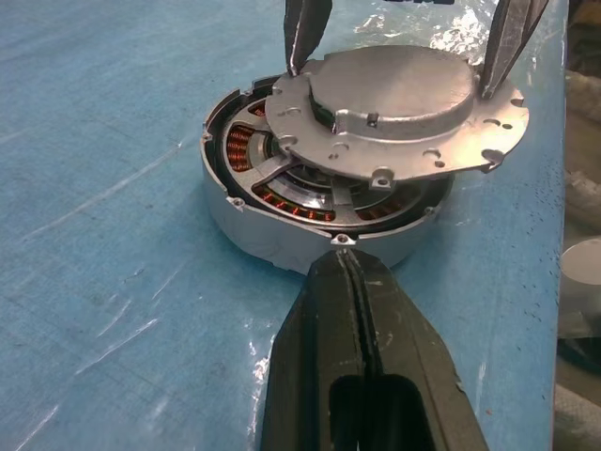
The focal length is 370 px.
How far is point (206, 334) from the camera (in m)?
0.12
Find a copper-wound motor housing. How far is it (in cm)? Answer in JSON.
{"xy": [246, 201], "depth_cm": 12.0}
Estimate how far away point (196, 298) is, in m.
0.13
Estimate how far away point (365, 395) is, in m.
0.06
